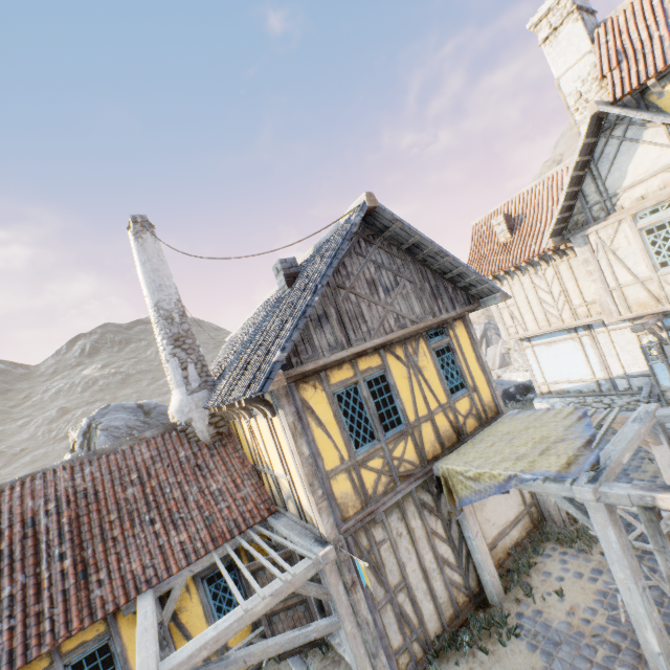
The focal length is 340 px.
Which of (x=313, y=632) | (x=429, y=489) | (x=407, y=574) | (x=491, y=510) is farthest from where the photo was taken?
(x=491, y=510)

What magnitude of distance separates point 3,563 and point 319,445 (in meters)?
6.79

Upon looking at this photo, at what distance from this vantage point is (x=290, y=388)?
6141 mm

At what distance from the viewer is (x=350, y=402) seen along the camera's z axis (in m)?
6.73

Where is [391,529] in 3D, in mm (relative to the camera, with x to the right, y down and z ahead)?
(1095, 3797, 6551)

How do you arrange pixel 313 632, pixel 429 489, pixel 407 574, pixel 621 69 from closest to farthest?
pixel 313 632
pixel 407 574
pixel 429 489
pixel 621 69

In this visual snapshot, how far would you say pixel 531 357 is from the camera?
15141mm

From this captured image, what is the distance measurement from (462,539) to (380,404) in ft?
11.5

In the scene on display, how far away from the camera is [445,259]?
798cm

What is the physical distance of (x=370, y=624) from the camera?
590 cm

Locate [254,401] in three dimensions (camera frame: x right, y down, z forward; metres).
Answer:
(-1.48, 1.23, 6.21)

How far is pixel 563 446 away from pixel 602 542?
1495 millimetres

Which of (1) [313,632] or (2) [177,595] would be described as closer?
(1) [313,632]

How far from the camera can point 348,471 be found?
6340 mm

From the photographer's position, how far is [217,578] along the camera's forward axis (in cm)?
755

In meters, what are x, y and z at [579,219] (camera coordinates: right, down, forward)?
(7.87, -3.72, 10.78)

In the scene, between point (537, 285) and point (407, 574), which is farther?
point (537, 285)

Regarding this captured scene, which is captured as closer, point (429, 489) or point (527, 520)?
point (429, 489)

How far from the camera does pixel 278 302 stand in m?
8.99

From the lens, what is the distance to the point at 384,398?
23.5ft

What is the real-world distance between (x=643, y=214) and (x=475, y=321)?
58.2 meters

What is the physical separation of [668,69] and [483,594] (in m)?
13.4

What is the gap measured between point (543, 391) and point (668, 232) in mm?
8071
